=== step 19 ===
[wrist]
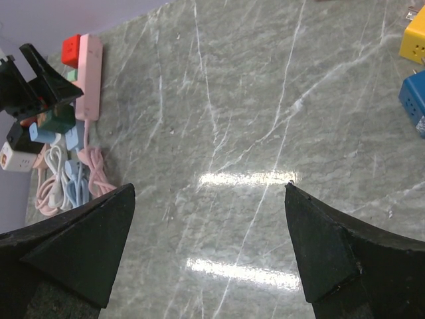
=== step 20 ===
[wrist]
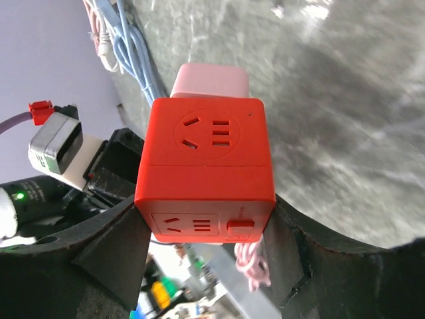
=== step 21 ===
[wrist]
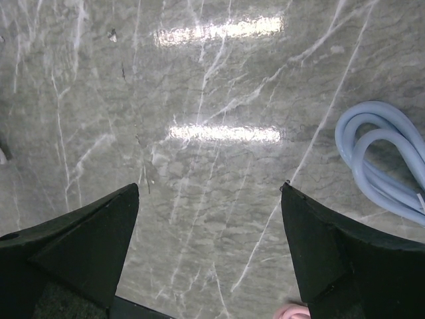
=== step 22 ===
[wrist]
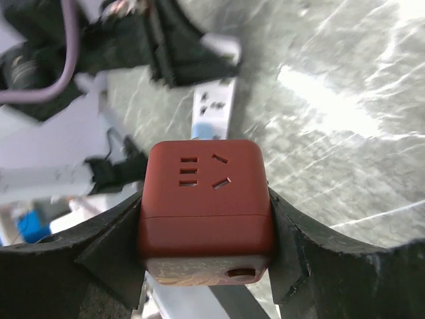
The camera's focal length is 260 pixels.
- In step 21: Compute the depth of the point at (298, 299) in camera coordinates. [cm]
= 29.6
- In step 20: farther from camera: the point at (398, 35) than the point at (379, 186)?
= no
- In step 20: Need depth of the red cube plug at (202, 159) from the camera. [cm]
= 11.4
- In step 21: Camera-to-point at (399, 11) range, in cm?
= 16.3
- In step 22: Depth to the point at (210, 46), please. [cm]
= 28.9
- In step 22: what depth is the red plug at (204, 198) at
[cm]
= 10.7
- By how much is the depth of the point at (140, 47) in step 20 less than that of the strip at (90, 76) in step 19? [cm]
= 22.3
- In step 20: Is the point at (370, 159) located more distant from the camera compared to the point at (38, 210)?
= no
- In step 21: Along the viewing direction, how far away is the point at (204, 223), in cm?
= 30.4
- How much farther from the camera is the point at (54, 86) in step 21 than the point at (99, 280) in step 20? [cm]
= 23.5
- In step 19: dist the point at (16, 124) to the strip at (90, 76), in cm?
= 22.6
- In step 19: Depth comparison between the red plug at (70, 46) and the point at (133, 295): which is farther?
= red plug at (70, 46)
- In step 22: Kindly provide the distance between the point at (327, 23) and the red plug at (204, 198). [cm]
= 22.9
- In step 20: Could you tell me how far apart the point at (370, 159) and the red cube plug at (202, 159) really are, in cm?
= 12.7
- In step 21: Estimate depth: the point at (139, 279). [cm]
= 41.3
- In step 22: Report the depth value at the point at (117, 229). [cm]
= 8.9
